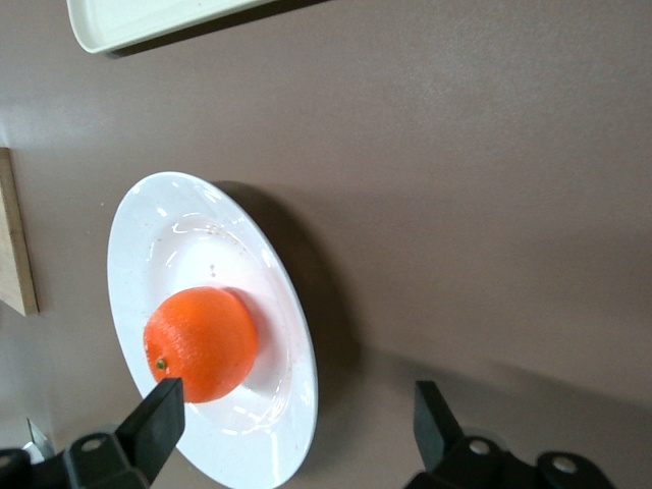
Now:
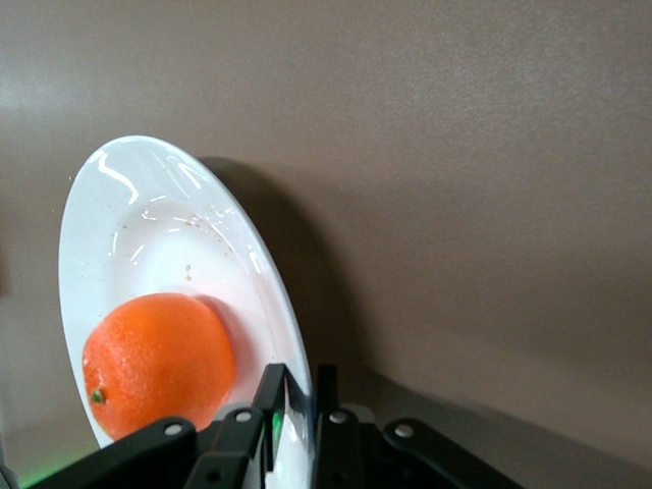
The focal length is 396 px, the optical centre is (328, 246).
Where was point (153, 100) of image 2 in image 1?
[169, 138]
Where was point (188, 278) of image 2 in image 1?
[213, 275]
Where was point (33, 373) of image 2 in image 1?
[78, 374]
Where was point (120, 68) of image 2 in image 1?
[140, 115]
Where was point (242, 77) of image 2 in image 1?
[237, 120]
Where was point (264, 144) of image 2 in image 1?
[257, 167]
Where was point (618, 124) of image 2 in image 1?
[474, 144]
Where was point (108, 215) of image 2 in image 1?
[143, 231]
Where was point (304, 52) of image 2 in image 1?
[279, 101]
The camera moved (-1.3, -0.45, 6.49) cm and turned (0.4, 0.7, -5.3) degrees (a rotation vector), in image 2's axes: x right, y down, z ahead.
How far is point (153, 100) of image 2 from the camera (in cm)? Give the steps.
Same point in image 1: (169, 138)
Lens distortion: small
Without the rotation = (169, 138) rotated by (-0.4, -0.7, 5.3) degrees = (174, 126)
Parallax in y = 126 - 100 = 26 px
Pixels from centre = 126 - 246 = -120 px
Depth = (focal length * move down - pixels from centre * move ahead) / parallax = (396 * (-0.45) - (-120) * 6.49) / 26 = (-178.2 - (-778.8)) / 26 = 600.6 / 26 = 23.1 cm
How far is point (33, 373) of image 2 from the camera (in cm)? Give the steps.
Same point in image 1: (78, 374)
Lens distortion: small
Without the rotation = (78, 374) rotated by (-0.4, -0.7, 5.3) degrees = (60, 354)
Parallax in x = 60 - 33 = 27 px
Pixels from centre = 60 - 328 = -268 px
Depth = (focal length * move right - pixels from centre * move ahead) / parallax = (396 * (-1.3) - (-268) * 6.49) / 27 = (-514.8 - (-1739.32)) / 27 = 1224.52 / 27 = 45.4 cm
